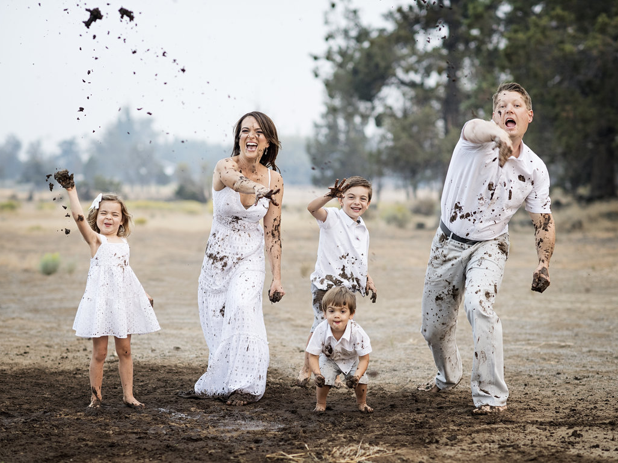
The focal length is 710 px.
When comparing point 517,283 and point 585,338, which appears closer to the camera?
point 585,338

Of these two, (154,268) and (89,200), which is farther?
(89,200)

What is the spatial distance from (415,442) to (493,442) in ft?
1.52

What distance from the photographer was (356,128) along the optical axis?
64.2 meters

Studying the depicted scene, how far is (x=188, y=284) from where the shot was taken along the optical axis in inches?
583

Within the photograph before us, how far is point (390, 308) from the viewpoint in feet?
38.5

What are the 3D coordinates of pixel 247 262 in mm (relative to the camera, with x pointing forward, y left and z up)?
(5706, 492, -247)

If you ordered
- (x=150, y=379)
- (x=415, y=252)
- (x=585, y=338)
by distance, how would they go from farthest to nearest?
(x=415, y=252) → (x=585, y=338) → (x=150, y=379)

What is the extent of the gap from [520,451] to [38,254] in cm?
1876

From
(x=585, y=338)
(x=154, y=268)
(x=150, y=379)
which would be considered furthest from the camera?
(x=154, y=268)

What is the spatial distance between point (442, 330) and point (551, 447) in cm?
147

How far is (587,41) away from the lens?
2165cm

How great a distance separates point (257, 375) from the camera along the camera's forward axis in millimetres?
5530

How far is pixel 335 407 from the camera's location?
536cm

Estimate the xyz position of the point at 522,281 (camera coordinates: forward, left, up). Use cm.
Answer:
(1474, -445, -104)

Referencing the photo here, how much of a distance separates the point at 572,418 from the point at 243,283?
2609 millimetres

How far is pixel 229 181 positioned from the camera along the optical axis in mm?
5441

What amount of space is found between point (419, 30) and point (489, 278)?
88.1 ft

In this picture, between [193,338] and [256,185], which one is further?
[193,338]

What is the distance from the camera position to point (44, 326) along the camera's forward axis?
9.61 m

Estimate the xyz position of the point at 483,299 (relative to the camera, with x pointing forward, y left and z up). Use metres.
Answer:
(4.88, -1.21, -0.47)

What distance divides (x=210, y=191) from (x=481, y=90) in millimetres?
38398

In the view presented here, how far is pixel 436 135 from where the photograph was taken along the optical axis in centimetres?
3443
